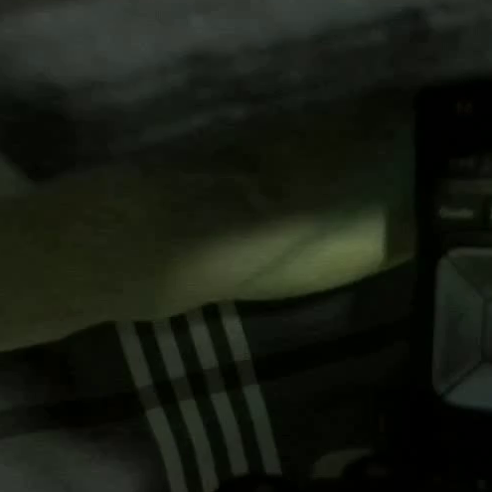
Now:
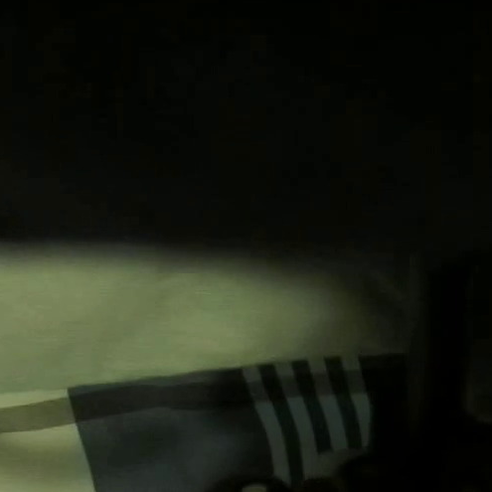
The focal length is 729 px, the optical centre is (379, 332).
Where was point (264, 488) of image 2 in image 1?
on the gripper
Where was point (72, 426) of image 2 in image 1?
out of view
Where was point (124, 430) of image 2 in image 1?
[16, 450]
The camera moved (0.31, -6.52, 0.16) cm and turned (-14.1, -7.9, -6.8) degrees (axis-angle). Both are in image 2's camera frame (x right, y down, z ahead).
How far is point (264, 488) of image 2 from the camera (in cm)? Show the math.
In image 1: it moves with the camera, so can't triangulate
Depth ≈ 11.8 cm
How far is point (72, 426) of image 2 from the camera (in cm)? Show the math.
In image 1: out of view, so can't triangulate
Depth ≈ 24.0 cm
